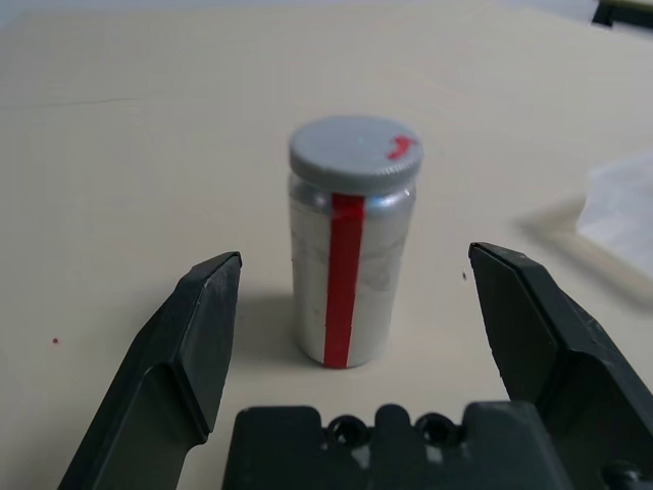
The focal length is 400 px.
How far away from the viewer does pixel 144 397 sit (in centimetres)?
7.3

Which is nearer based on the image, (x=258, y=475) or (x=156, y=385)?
(x=258, y=475)

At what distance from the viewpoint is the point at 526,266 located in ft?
0.325

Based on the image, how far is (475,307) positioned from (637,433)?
0.166 meters

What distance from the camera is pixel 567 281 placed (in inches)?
9.94

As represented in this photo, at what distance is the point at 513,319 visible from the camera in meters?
0.098

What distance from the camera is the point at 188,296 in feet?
0.306

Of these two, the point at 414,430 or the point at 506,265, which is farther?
the point at 506,265

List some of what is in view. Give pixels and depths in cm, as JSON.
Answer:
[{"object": "bottle", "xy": [352, 265], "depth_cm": 14.9}]

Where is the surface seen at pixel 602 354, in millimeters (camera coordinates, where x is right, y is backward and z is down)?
(50, -75, 20)

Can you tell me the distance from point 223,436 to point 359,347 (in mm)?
71

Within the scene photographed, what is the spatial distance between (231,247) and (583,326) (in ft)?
0.687

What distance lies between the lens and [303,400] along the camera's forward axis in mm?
186

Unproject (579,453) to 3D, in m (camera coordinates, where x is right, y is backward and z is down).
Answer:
(0.047, -0.077, 0.040)

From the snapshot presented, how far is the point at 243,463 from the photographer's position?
5.6cm

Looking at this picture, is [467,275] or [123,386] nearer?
[123,386]

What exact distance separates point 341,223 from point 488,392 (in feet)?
0.385

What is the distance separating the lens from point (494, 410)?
6.2 cm
